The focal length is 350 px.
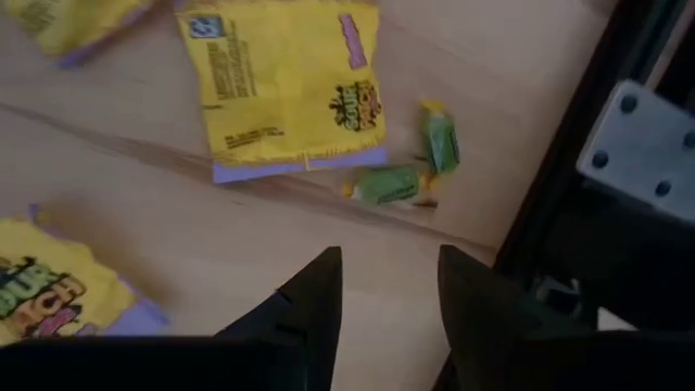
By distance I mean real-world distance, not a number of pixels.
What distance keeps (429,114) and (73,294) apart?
0.175 m

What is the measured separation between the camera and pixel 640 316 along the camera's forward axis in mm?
157

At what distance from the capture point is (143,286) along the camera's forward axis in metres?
0.165

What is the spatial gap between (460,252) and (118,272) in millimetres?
151

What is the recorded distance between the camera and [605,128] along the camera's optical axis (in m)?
0.175

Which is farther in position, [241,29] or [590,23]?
[590,23]

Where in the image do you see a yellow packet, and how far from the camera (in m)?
[285, 88], 0.146 m

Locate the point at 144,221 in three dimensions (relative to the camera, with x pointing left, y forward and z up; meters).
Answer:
(0.092, 0.156, -0.011)

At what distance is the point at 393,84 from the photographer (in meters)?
0.166

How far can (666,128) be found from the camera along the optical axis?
0.186 metres

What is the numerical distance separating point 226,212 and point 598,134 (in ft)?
0.613

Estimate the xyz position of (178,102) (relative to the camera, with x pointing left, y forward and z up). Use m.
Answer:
(0.071, 0.146, 0.039)

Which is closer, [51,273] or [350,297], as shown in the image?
[51,273]

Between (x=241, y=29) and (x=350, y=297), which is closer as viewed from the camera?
(x=241, y=29)

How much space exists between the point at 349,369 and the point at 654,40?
0.241m

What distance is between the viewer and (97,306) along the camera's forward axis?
0.150 meters

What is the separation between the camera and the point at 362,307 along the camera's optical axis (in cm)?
20.1

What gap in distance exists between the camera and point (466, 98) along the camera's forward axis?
7.01 inches
